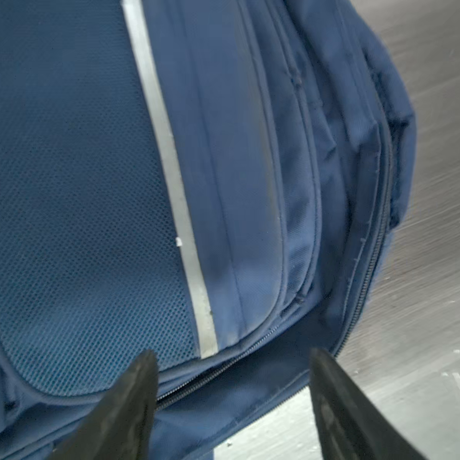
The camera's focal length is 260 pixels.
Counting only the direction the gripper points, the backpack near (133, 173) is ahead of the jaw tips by 5.9 cm.
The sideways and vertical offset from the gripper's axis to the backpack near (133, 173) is 4.5 cm to the left and 5.2 cm up.
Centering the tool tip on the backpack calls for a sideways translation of 4.5 cm to the left.
